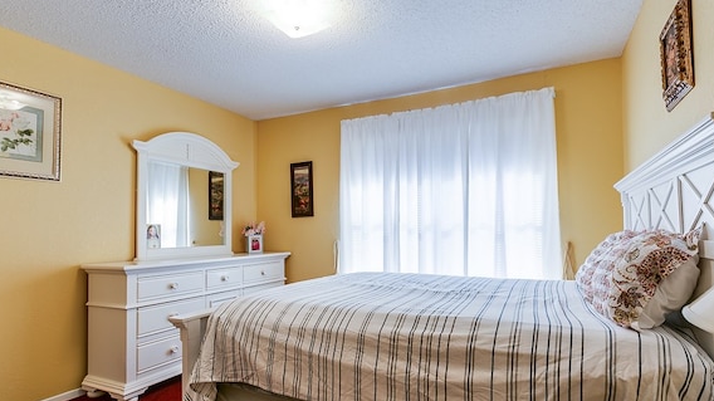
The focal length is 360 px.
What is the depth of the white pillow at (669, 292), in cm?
115.4
